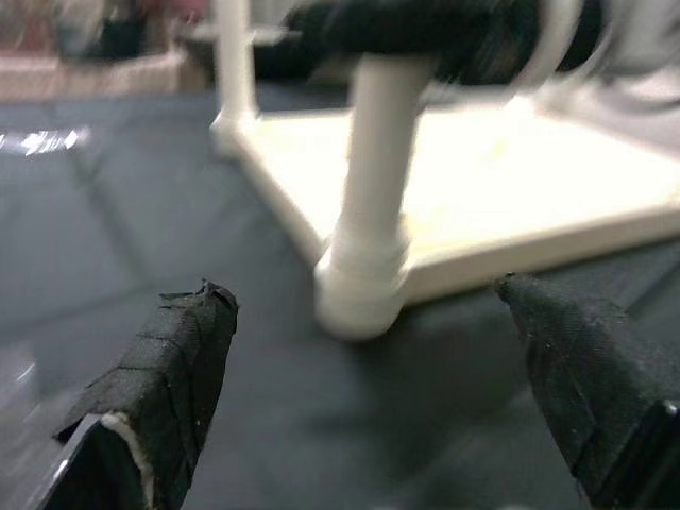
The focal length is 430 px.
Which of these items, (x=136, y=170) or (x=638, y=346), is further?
(x=136, y=170)

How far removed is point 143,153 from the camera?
0.523 m

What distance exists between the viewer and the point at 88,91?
1.026 m

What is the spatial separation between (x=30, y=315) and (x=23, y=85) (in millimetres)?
930

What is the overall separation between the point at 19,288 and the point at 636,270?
47.8 centimetres

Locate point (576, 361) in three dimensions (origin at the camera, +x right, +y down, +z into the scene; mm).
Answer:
(40, 19, 74)

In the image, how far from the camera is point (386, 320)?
0.902 ft

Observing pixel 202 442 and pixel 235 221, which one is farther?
pixel 235 221

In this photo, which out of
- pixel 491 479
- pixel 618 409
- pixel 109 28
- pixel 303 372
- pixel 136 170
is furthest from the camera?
pixel 109 28

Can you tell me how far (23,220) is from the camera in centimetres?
38.1

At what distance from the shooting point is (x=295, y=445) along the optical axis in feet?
0.721

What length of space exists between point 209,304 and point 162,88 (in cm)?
121.4

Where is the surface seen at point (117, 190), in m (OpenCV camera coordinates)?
(-0.228, -0.062, 0.438)

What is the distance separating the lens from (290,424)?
23.0 cm

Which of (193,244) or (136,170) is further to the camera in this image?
(136,170)

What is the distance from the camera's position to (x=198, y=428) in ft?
0.259

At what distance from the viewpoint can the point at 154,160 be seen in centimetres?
50.6

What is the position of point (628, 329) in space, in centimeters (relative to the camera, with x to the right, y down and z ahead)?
(4.6, 1.3, 7.0)

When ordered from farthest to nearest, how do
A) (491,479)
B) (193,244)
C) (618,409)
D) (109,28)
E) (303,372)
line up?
(109,28), (193,244), (303,372), (491,479), (618,409)

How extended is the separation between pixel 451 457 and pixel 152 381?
0.641 ft

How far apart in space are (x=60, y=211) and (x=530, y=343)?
43.1cm

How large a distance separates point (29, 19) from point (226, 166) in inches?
32.45

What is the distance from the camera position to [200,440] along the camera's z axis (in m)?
0.080
